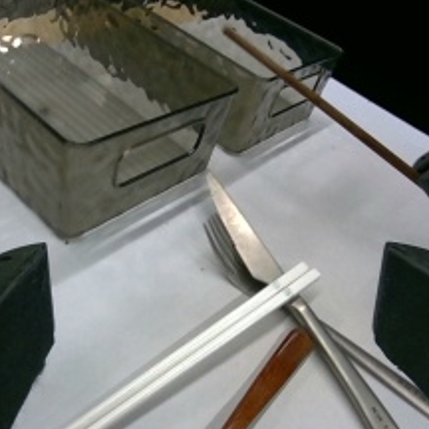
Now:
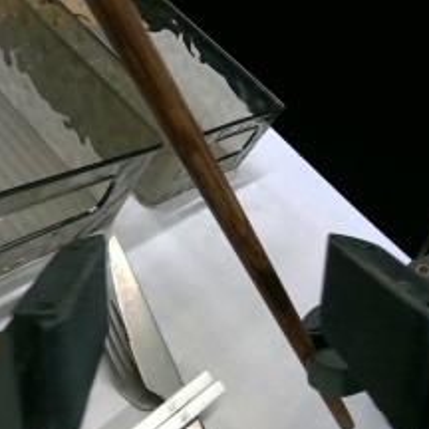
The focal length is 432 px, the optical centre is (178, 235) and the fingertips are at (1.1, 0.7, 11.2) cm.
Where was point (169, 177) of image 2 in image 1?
[247, 126]
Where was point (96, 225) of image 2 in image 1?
[194, 168]
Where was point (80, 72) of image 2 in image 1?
[164, 52]
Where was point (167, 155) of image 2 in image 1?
[243, 103]
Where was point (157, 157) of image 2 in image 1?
[235, 104]
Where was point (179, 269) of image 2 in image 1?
[268, 198]
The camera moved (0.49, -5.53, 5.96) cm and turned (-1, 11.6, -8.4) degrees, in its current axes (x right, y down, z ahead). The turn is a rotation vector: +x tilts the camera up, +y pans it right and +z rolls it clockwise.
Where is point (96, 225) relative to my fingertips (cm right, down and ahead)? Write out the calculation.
Match in image 1: (194, 168)
Lens distortion: small
With the camera's turn undone = (194, 168) rotated by (1, -11.6, 8.4) degrees = (117, 156)
Shift in y = 156 - 225 = -69 px
Pixels from centre = 156 - 235 = -79 px
Depth = (focal length · move down - pixels from centre · move ahead) / shift = (432 · (-5.53) - (-79) · 5.96) / (-69) = (-2388.96 - (-470.84)) / (-69) = -1918.12 / (-69) = 27.8 cm
Right of the camera = (x - centre x) · depth / focal length = (96 - 178) · 27.8 / 432 = -5.3 cm
Down from the camera = (y - centre y) · depth / focal length = (225 - 235) · 27.8 / 432 = -0.6 cm
From the fingertips = (right, down, depth) - fingertips = (-5.3, -0.6, 27.8) - (1.1, 0.7, 11.2) = (-6.4, -1.3, 16.6) cm
Would closing now pinch that exact spot? no
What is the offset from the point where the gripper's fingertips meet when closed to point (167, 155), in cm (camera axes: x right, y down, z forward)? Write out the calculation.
Match in image 1: (243, 103)
Lens distortion: small
With the camera's turn undone = (243, 103) rotated by (1, -11.6, 8.4) degrees = (174, 101)
Shift in y = 101 - 155 = -54 px
Pixels from centre = 101 - 235 = -134 px
Depth = (focal length · move down - pixels from centre · move ahead) / shift = (432 · (-5.53) - (-134) · 5.96) / (-54) = (-2388.96 - (-798.64)) / (-54) = -1590.32 / (-54) = 29.5 cm
Right of the camera = (x - centre x) · depth / focal length = (167 - 178) · 29.5 / 432 = -0.8 cm
Down from the camera = (y - centre y) · depth / focal length = (155 - 235) · 29.5 / 432 = -5.5 cm
From the fingertips = (right, down, depth) - fingertips = (-0.8, -5.5, 29.5) - (1.1, 0.7, 11.2) = (-1.9, -6.2, 18.3) cm
Would closing now pinch that exact spot? no
